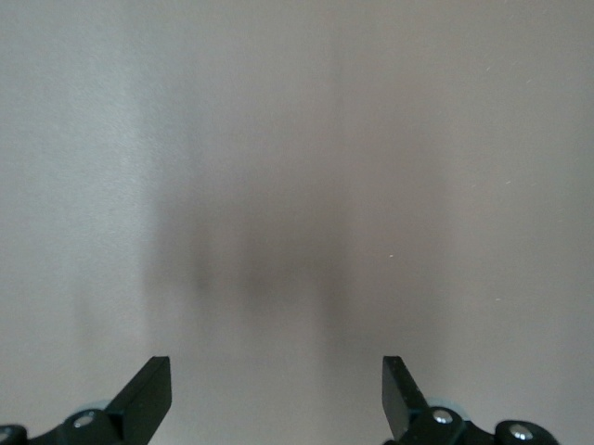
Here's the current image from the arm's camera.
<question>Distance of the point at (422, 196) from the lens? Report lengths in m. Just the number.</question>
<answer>0.282</answer>
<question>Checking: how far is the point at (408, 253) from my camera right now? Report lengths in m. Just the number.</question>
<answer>0.283</answer>
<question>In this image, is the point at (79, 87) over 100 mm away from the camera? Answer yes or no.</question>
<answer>yes</answer>
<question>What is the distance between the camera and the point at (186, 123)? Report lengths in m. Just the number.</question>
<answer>0.229</answer>
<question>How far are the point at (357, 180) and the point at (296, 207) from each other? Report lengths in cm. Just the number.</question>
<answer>5.1</answer>
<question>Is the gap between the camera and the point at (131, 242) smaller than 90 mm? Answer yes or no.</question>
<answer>no</answer>
